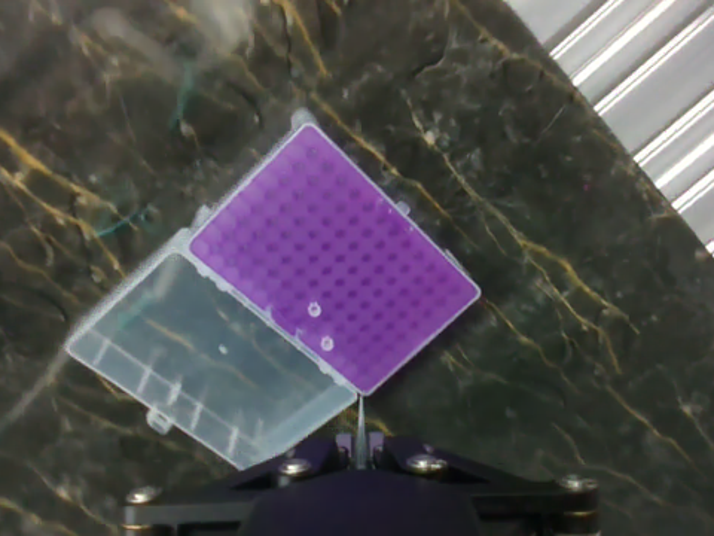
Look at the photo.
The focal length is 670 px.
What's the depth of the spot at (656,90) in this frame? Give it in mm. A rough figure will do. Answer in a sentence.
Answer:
The distance from the camera to the spot at (656,90) is 345 millimetres.
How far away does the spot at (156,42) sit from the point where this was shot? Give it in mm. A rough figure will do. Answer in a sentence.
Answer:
The camera sees the spot at (156,42) at a depth of 304 millimetres.
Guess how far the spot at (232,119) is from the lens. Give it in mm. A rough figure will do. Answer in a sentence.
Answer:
Relative to the camera, the spot at (232,119) sits at a depth of 322 millimetres.
